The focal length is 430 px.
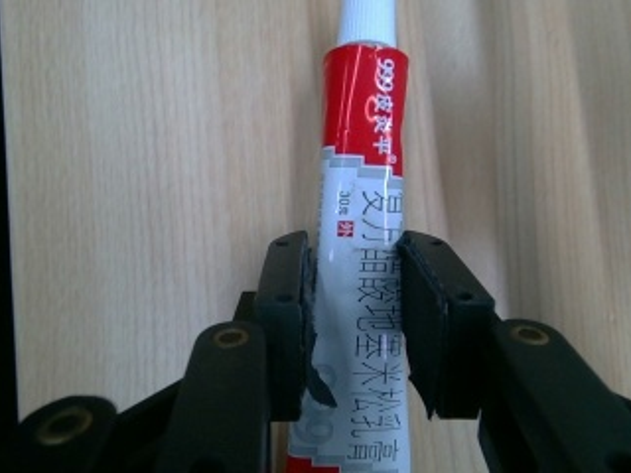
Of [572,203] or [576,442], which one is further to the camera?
[572,203]

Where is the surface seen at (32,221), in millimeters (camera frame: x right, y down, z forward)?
(-74, -4, 111)

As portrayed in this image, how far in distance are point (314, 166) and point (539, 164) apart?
0.205ft

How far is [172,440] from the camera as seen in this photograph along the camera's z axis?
50mm

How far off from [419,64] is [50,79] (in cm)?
10.0

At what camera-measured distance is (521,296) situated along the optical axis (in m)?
0.116

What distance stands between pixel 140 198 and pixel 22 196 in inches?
1.20

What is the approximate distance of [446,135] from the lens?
11.7 centimetres

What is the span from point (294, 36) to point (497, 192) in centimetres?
7.0

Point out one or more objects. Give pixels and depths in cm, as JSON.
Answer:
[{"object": "red-and-white tube", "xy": [361, 178], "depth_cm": 9.2}]

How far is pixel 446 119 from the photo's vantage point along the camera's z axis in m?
0.118

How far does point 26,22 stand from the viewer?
4.51 inches

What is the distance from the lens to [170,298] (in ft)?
0.366

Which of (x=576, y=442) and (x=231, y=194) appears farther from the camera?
(x=231, y=194)

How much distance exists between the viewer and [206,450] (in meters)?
0.049

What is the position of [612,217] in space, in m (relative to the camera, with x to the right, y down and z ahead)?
(0.083, -0.005, 0.118)

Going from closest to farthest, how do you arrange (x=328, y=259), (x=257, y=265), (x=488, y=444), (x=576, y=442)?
(x=576, y=442)
(x=488, y=444)
(x=328, y=259)
(x=257, y=265)

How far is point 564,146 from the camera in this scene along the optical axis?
0.389ft
